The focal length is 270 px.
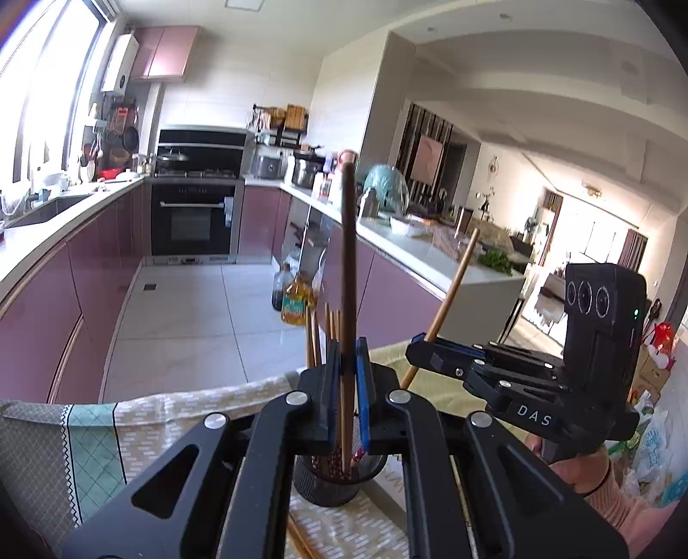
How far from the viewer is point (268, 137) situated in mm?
2359

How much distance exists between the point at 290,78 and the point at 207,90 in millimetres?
892

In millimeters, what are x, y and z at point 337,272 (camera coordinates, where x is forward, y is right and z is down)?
(1417, -45, -31)

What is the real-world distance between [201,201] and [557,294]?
523.9cm

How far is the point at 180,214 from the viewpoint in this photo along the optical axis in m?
1.884

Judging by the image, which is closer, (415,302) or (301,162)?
(415,302)

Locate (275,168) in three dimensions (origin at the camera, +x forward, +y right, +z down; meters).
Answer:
(2.284, -0.662, -1.029)

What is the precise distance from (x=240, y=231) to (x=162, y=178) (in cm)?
87.3

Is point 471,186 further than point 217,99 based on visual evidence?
Yes

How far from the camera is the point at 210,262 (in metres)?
2.216

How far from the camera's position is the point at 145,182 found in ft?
5.201

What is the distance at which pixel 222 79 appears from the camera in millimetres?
1873

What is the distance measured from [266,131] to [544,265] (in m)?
6.342

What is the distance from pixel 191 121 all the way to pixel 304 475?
9.432ft

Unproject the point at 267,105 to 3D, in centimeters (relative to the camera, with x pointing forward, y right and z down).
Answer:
(224.8, -81.8, -179.3)

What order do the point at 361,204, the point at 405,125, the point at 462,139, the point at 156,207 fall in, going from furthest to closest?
the point at 462,139 → the point at 405,125 → the point at 156,207 → the point at 361,204

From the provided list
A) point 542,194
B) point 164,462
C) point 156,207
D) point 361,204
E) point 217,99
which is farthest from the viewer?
point 542,194

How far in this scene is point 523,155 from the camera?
160.43 inches

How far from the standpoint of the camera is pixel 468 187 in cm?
424.2

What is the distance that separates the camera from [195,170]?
2026 mm

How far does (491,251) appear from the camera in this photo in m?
1.049

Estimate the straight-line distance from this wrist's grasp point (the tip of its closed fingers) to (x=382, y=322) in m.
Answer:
0.965

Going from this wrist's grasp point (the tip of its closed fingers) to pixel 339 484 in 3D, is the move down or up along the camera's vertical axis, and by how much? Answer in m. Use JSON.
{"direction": "down", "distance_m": 0.140}

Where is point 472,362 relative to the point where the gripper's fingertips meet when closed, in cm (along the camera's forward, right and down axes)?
(1.4, 7.8, 1.7)

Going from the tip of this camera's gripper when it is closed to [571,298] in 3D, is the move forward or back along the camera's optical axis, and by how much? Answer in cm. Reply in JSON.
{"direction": "forward", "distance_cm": 2.1}

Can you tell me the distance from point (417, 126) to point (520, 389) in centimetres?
395.9

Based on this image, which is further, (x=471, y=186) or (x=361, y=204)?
(x=471, y=186)
